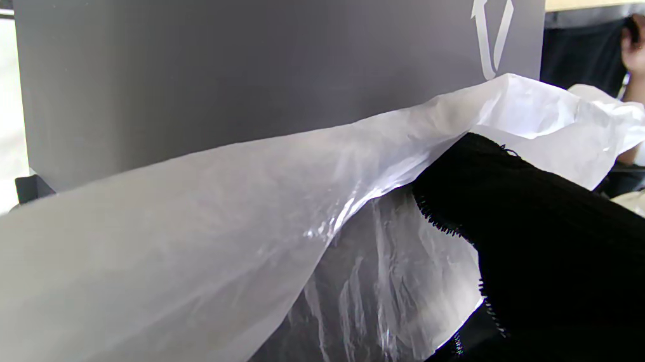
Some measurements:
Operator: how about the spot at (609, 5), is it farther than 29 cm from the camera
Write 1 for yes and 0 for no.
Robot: 1
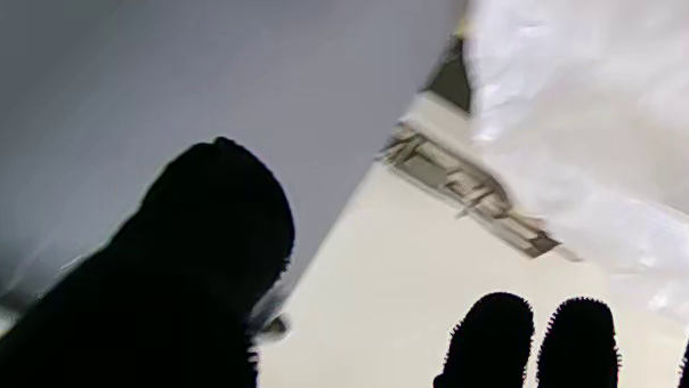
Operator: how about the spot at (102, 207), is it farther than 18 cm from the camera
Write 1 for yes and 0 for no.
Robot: 1
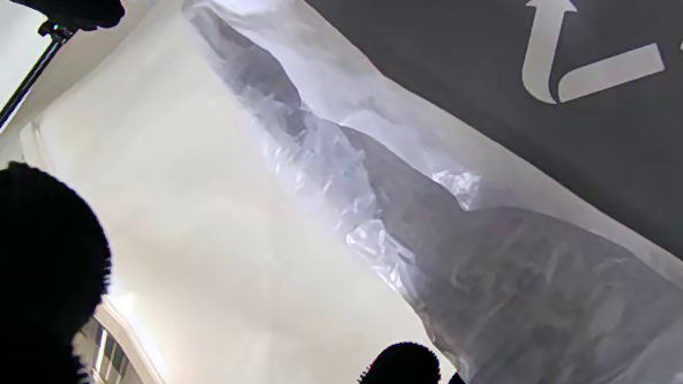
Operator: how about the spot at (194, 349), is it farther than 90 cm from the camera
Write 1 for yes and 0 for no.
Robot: 0
